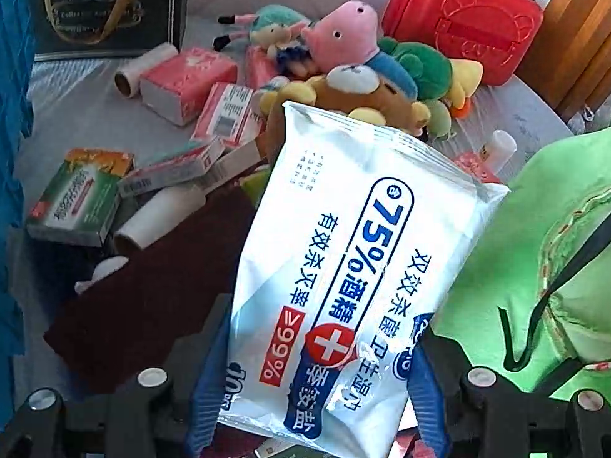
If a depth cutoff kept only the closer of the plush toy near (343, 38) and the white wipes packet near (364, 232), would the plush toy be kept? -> No
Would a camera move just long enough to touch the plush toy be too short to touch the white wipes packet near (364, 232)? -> No
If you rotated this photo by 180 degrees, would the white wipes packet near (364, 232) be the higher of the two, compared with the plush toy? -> Yes
